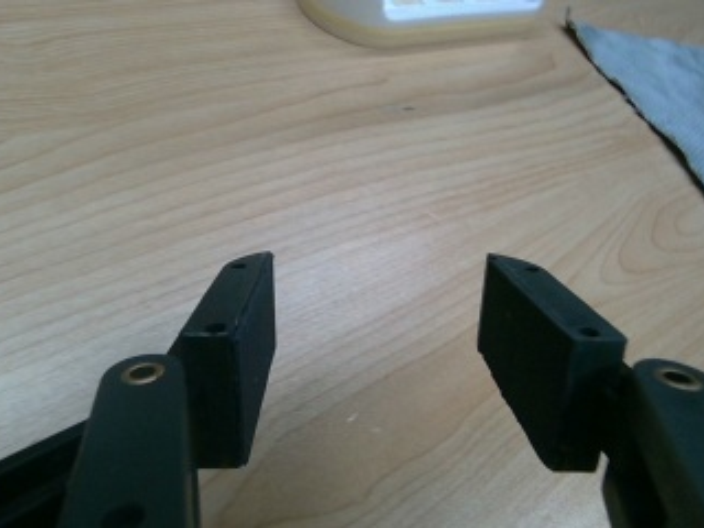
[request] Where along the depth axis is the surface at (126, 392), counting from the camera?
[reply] Roughly 2.4 in
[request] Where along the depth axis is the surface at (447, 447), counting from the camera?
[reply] Roughly 5.3 in
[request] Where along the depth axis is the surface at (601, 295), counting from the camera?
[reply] Roughly 7.4 in
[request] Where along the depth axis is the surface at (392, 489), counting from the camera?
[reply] Roughly 4.8 in
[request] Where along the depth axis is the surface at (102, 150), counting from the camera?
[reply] Roughly 6.1 in
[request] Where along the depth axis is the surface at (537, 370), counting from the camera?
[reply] Roughly 3.2 in
